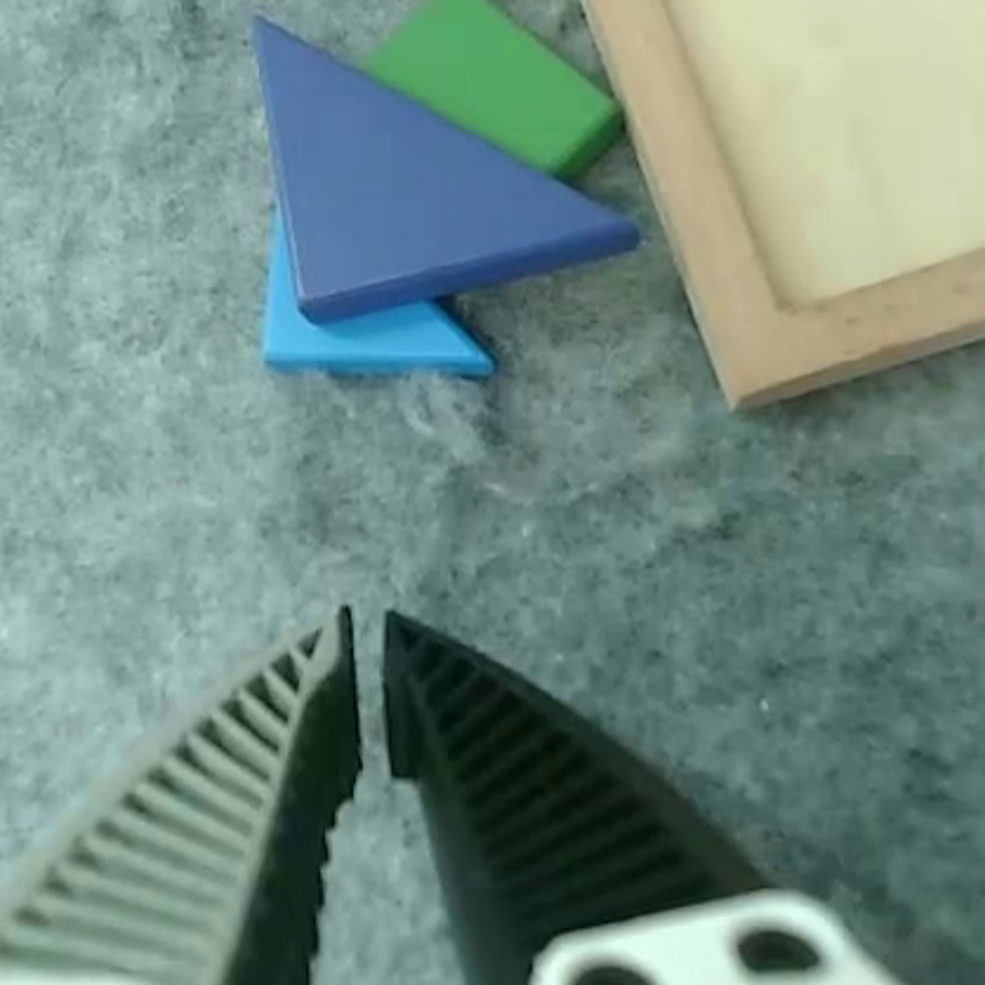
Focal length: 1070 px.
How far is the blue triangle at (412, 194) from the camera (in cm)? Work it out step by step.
Real span ≈ 2.9 cm
Edge pixels: (345, 316), (451, 124)
Span in pixels = √((451 − 345)² + (316 − 124)²) = 219 px
Depth = focal length × real span ÷ span in pixels = 1070 × 2.9 ÷ 219 = 14.2 cm
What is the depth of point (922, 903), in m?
0.135
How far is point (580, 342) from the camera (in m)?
0.153
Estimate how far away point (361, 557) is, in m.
0.156
